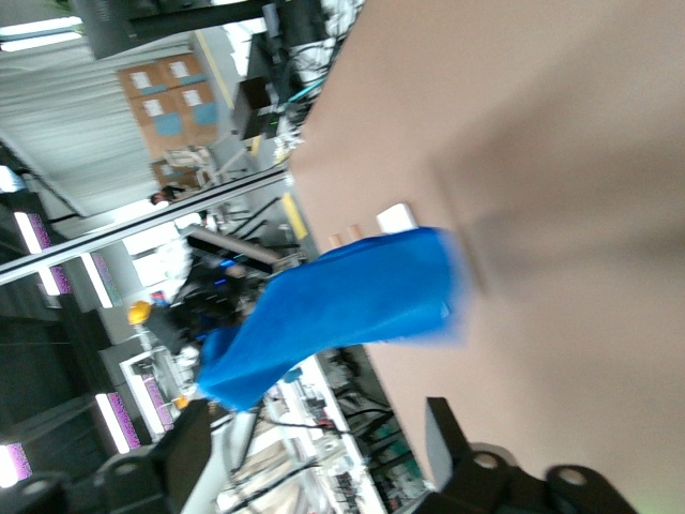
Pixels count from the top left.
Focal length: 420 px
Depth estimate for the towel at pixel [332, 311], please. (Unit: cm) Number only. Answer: 29.0
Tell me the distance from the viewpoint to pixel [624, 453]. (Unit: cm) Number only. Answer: 55.3
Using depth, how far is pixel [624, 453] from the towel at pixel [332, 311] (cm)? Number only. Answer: 51.8
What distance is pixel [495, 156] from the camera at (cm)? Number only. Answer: 55.8
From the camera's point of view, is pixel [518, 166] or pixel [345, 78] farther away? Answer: pixel [345, 78]
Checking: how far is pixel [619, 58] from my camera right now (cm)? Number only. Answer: 37.9
